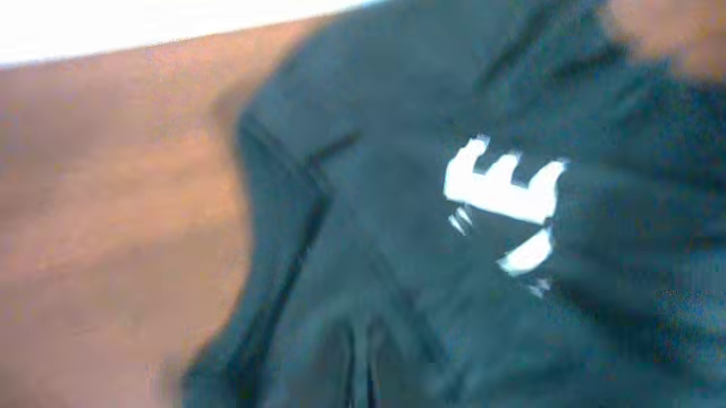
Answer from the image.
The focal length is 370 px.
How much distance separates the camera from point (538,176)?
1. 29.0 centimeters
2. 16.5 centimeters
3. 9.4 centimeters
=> 1
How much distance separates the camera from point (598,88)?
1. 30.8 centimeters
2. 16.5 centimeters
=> 1
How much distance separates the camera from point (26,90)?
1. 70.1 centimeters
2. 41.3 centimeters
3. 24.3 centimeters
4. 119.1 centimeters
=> 3
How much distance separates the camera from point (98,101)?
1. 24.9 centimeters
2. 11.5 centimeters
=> 1
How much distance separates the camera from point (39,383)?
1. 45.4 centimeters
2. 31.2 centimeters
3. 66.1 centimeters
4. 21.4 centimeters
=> 4
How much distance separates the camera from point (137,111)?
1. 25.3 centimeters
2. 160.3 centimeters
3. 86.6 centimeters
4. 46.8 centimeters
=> 1
